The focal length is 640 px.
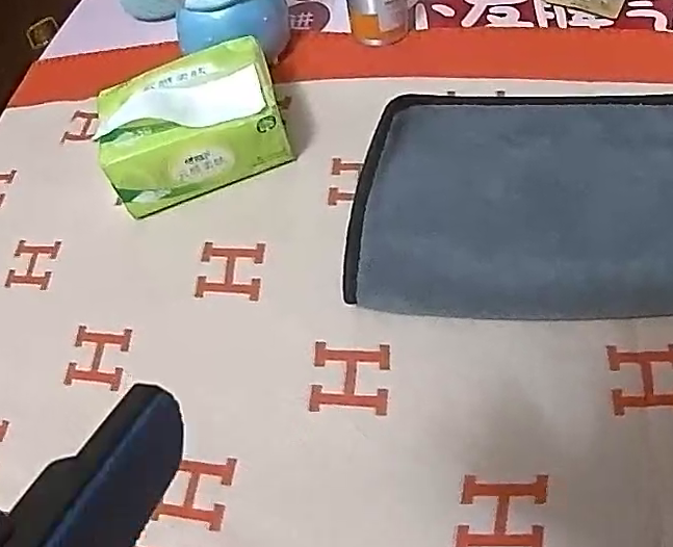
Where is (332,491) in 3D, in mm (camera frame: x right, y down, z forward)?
(-5, 120, 339)

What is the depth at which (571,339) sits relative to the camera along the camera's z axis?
14.14 inches

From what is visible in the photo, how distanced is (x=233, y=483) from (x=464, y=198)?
23.1cm

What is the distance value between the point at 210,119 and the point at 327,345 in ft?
0.567

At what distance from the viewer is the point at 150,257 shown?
449mm

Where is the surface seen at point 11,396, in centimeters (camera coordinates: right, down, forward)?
(-23.1, 9.0, 40.6)

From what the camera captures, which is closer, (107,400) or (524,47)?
(107,400)

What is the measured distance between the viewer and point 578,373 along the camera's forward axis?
0.347 m

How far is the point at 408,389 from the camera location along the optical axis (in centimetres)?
36.3

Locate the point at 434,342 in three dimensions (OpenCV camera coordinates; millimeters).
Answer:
(57, 41, 375)

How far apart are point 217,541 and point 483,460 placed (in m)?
0.154

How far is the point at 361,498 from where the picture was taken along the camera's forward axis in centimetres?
33.4

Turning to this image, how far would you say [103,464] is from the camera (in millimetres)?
94

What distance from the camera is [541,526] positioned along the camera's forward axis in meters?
0.306

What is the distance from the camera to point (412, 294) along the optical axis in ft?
1.225

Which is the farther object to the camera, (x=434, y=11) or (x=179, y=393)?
(x=434, y=11)

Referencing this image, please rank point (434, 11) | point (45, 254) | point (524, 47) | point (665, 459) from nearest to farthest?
1. point (665, 459)
2. point (45, 254)
3. point (524, 47)
4. point (434, 11)

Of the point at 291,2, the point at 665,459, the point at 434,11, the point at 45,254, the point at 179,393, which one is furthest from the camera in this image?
the point at 291,2

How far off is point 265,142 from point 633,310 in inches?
10.65

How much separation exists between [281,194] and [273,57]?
0.150 metres

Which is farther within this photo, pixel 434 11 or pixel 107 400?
pixel 434 11

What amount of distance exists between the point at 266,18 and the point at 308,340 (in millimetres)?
278

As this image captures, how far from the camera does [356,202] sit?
1.380 feet
